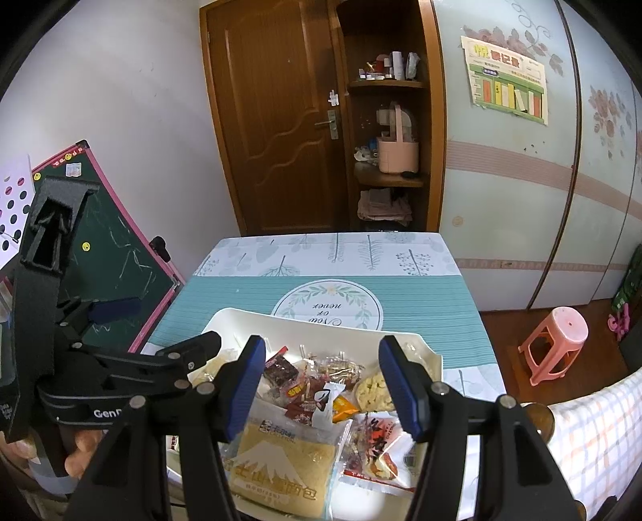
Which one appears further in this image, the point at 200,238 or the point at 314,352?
the point at 200,238

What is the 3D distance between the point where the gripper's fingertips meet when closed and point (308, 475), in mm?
165

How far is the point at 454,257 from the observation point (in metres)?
1.001

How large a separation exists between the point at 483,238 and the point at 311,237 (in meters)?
0.788

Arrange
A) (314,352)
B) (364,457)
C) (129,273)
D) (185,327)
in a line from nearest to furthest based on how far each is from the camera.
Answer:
(364,457), (314,352), (185,327), (129,273)

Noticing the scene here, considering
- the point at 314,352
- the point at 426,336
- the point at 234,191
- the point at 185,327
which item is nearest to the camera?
the point at 314,352

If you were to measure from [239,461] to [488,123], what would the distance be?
111.6 cm

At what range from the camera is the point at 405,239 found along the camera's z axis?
0.607 metres

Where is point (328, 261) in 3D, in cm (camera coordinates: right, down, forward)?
(1.5, -3.3, 56.0)

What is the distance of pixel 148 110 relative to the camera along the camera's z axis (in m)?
0.753

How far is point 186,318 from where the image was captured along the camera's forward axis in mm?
456

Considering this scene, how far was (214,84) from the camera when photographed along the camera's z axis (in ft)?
3.703

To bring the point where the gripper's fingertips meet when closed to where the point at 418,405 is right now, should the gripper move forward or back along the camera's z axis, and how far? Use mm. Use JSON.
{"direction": "back", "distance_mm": 58}

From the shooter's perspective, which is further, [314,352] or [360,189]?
[360,189]

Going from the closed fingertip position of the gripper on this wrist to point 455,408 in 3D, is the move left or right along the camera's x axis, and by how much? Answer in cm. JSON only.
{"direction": "right", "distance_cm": 4.4}

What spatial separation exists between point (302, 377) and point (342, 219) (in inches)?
57.07

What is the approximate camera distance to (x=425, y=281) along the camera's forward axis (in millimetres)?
468

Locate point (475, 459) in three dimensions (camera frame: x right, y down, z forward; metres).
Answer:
(0.189, 0.227, 0.192)

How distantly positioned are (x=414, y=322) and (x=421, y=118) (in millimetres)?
807

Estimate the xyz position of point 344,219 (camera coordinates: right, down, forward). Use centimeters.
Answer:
(15.7, -38.8, 164.6)

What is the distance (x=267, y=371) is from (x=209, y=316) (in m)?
0.221

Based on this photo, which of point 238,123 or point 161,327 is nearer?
point 161,327

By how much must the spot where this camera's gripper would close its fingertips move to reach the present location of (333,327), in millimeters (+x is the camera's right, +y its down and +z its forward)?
(13, 26, 167)

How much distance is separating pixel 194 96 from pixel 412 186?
4.461 feet

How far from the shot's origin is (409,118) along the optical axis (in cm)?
81.4

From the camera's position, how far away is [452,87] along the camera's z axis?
1.866 ft

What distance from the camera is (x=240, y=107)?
48.59 inches
